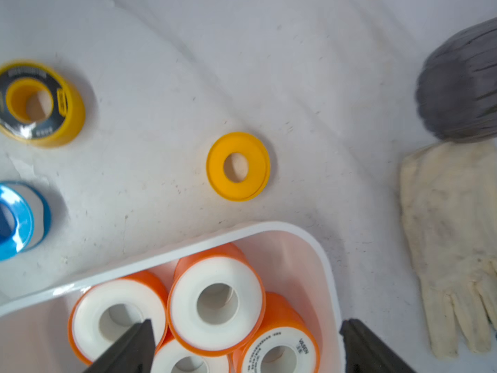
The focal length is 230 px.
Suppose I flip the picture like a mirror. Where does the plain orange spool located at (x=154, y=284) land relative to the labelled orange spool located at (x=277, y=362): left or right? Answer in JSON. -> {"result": "right"}
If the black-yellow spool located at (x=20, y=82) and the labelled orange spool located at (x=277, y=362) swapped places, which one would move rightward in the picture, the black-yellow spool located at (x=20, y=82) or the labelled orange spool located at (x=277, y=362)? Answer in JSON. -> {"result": "the black-yellow spool"}
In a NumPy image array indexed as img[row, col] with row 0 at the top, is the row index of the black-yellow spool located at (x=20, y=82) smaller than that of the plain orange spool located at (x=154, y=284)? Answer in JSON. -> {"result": "yes"}
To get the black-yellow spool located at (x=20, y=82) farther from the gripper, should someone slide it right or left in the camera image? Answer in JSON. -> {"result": "left"}
